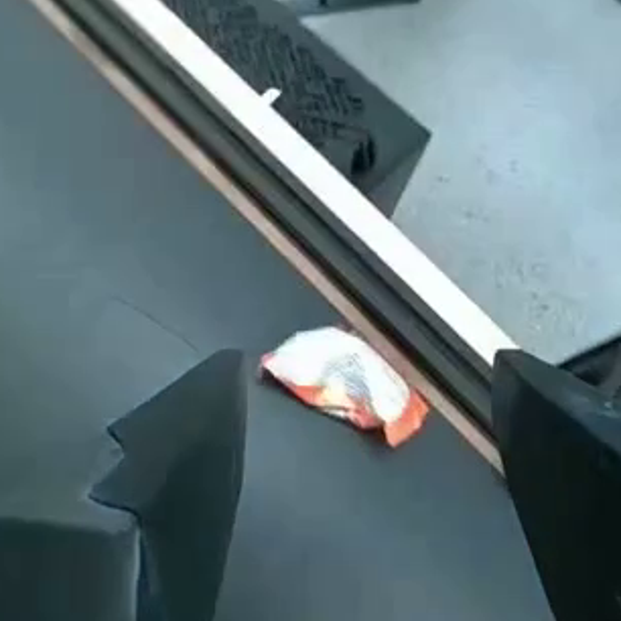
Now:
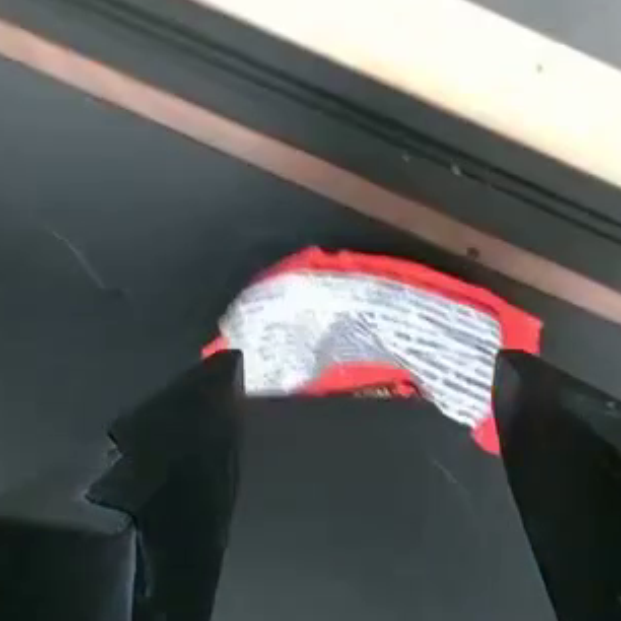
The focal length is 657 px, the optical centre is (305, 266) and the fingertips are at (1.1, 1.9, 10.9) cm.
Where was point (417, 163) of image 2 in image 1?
[387, 305]
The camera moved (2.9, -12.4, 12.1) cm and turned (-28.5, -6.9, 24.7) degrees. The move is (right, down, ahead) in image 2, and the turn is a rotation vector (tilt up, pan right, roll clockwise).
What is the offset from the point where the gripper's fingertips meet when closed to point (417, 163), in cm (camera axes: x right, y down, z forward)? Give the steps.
Match in image 1: (387, 305)
Lens distortion: small
With the camera's turn undone = (387, 305) rotated by (28.5, 6.9, -24.7) degrees = (415, -99)
Disparity in y = -99 − 163 = -262 px
Pixels from centre = -99 − 266 = -365 px
Depth = (focal length × move down − pixels from centre × move ahead) / disparity = (657 × (-12.4) − (-365) × 12.1) / (-262) = (-8146.8 − (-4416.5)) / (-262) = -3730.3 / (-262) = 14.2 cm
Right of the camera = (x − centre x) × depth / focal length = (417 − 305) × 14.2 / 657 = 2.4 cm
Down from the camera = (y − centre y) × depth / focal length = (163 − 266) × 14.2 / 657 = -2.2 cm
From the fingertips = (right, down, depth) − fingertips = (2.4, -2.2, 14.2) − (1.1, 1.9, 10.9) = (1.3, -4.1, 3.3) cm
Between the fingers? no
